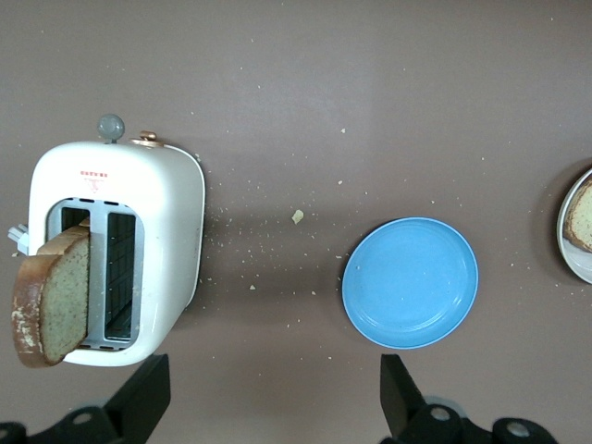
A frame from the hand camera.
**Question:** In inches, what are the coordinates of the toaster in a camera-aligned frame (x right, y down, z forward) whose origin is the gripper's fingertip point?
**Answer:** (-5.3, -3.8, 6.3)

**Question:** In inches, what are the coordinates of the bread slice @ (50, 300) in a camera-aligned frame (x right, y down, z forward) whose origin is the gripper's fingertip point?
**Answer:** (-7.3, -0.2, 4.6)

